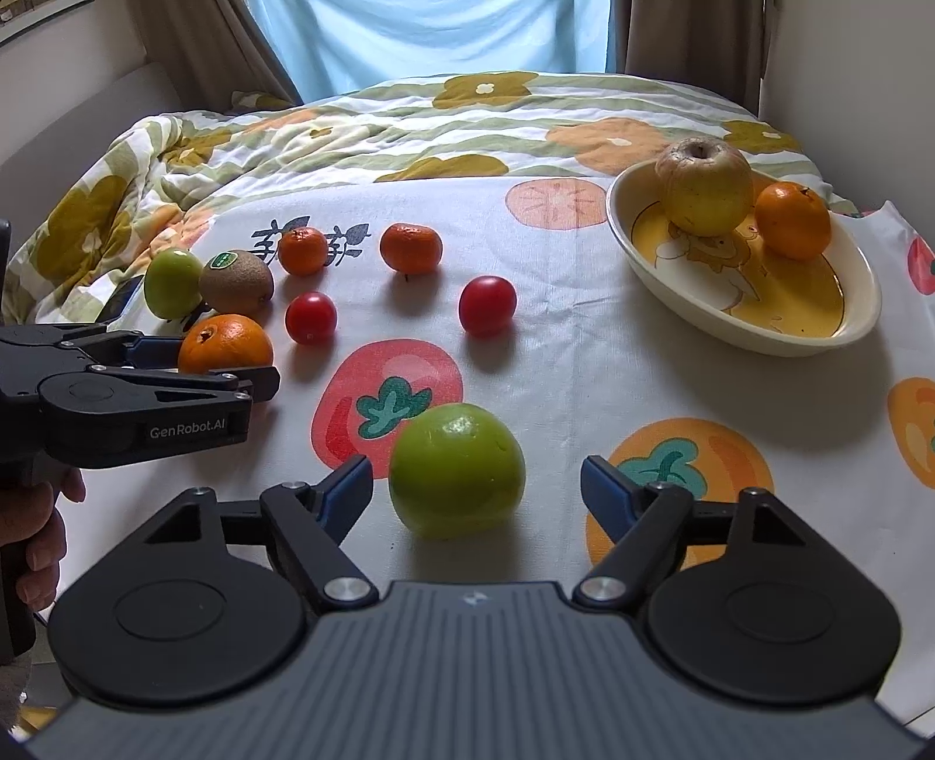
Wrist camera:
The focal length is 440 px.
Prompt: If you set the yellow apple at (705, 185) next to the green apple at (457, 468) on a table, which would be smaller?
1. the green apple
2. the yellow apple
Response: 1

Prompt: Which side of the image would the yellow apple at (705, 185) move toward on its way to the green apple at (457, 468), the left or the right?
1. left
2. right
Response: 1

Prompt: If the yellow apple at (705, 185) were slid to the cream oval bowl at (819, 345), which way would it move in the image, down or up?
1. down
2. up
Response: 1

